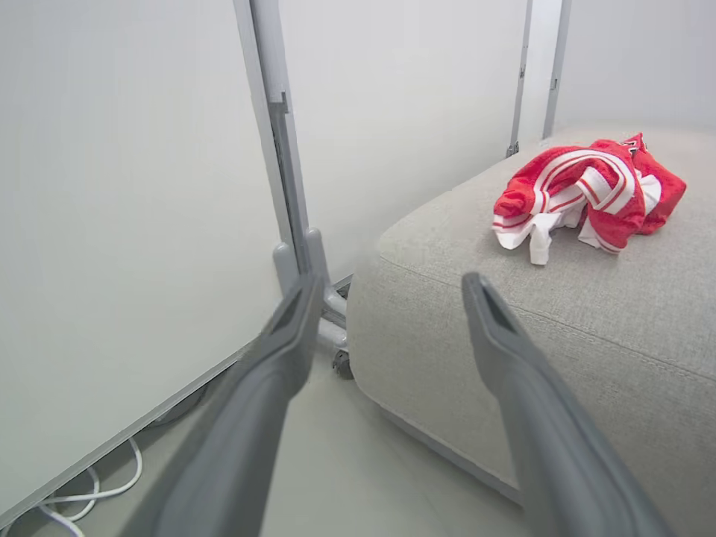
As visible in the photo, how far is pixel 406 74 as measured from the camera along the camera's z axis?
0.848 meters

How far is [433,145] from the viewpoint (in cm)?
102.5

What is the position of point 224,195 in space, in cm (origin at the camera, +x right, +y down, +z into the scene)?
(-21.2, -11.9, 60.9)

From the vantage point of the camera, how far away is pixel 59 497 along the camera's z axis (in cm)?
57.4

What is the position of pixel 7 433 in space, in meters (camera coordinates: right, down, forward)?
(-0.436, 0.206, 0.487)

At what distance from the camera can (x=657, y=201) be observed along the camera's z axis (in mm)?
331

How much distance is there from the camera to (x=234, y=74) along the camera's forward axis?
56.0cm

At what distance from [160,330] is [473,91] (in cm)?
106.9

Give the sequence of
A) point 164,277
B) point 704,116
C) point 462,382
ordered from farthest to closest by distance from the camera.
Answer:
1. point 704,116
2. point 164,277
3. point 462,382

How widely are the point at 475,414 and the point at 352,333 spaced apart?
198 millimetres

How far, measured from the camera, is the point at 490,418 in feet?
1.235

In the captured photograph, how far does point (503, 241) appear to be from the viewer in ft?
1.240

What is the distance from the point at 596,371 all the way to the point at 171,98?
0.596 m

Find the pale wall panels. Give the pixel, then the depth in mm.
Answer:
[75, 223], 476 mm

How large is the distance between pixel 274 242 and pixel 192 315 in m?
0.188

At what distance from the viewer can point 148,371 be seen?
0.604 metres

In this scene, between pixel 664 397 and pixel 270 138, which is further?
pixel 270 138

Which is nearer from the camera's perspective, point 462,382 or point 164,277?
point 462,382

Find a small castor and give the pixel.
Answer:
(341, 365)
